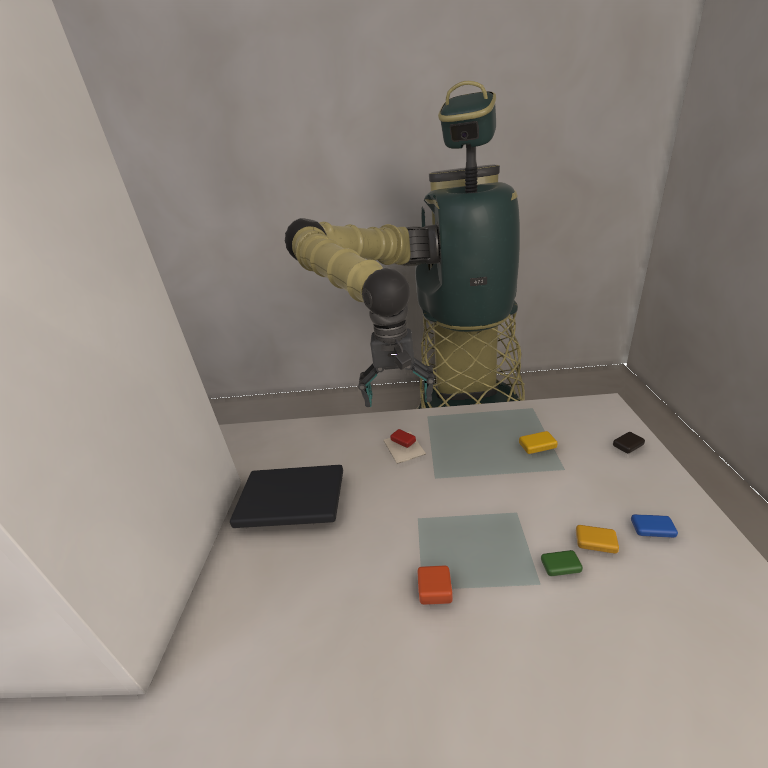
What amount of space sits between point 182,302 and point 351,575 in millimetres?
2217

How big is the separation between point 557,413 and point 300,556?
664 millimetres

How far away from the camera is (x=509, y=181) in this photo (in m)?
2.04

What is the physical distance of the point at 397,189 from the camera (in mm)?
2065

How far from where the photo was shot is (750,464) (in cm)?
162.5

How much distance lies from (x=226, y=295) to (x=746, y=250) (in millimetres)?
2444

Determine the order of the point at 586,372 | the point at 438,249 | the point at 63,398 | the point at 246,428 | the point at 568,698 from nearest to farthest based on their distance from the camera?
the point at 63,398 < the point at 568,698 < the point at 246,428 < the point at 438,249 < the point at 586,372

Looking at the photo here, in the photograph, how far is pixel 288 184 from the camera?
2.06 meters

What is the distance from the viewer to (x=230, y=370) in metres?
2.63

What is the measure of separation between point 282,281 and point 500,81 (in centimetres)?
143.5

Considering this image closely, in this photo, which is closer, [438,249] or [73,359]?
[73,359]

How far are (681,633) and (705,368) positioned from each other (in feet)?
5.62

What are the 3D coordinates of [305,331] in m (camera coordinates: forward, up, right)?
(2.476, 0.319, -0.478)

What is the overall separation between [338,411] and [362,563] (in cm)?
177.1

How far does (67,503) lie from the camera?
0.45m

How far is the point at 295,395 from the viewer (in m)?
2.65

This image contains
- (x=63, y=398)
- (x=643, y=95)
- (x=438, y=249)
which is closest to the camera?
(x=63, y=398)

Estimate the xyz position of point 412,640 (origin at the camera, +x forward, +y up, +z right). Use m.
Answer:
(0.571, -0.360, 0.040)

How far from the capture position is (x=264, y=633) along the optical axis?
602 millimetres

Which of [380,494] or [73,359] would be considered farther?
[380,494]

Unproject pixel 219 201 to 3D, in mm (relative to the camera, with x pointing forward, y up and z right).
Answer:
(2113, 947, -854)

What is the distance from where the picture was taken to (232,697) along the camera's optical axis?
1.754 ft
